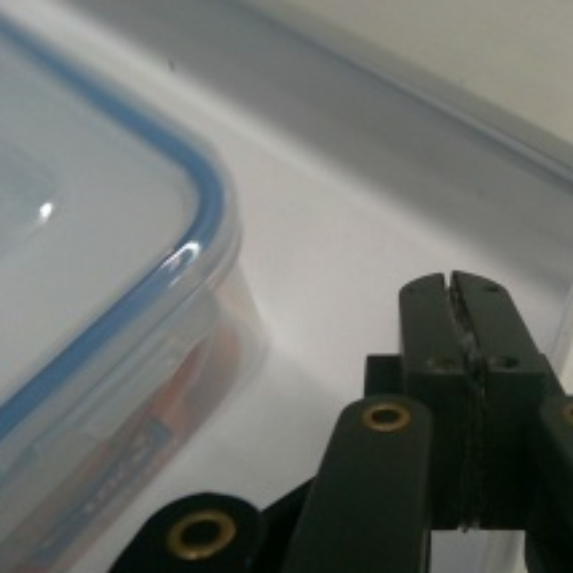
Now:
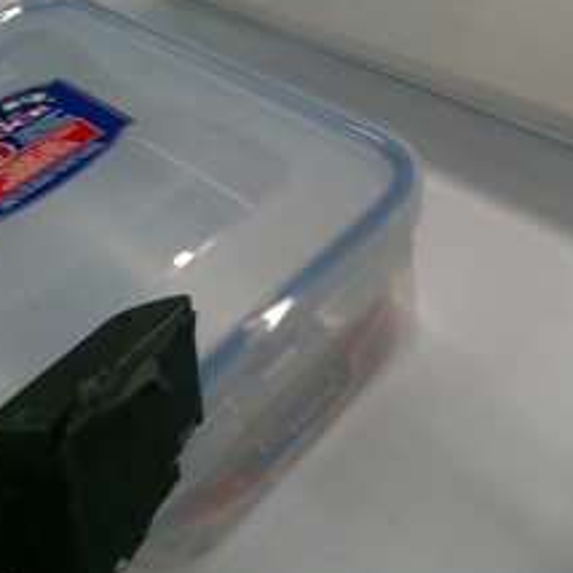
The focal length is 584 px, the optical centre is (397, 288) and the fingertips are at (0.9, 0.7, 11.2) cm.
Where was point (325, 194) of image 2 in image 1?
[105, 222]
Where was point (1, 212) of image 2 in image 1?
out of view
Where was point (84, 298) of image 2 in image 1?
out of view
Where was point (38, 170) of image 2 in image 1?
out of view
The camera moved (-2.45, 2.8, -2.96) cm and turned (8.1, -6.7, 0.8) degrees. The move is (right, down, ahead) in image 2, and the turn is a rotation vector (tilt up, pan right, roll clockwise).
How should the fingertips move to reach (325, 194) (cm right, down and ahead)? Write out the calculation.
In image 1: (105, 222)
Lens distortion: small
Corrected for the turn = (105, 222) rotated by (-8.1, 6.7, -0.8) degrees = (187, 310)
Parallax in x = 187 − 325 = -138 px
Pixels from centre = 187 − 397 = -210 px
Depth = (focal length × move right − pixels from centre × move ahead) ÷ parallax = (584 × (-2.45) − (-210) × (-2.96)) ÷ (-138) = (-1430.8 − 621.6) ÷ (-138) = -2052.4 ÷ (-138) = 14.9 cm
Right of the camera = (x − centre x) × depth ÷ focal length = (325 − 397) × 14.9 ÷ 584 = -1.8 cm
Down from the camera = (y − centre y) × depth ÷ focal length = (194 − 288) × 14.9 ÷ 584 = -2.4 cm
Offset = (right, down, depth) − fingertips = (-1.8, -2.4, 14.9) − (0.9, 0.7, 11.2) = (-2.7, -3.1, 3.7) cm
Between the fingers? no
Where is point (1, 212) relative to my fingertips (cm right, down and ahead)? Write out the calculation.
In image 1: out of view, so can't triangulate
Estimated depth ≈ 15.4 cm
Right of the camera ≈ -10.6 cm
Down from the camera ≈ -2.0 cm
Offset = (right, down, depth) − fingertips = (-10.6, -2.0, 15.4) − (0.9, 0.7, 11.2) = (-11.5, -2.7, 4.2) cm
Between the fingers? no
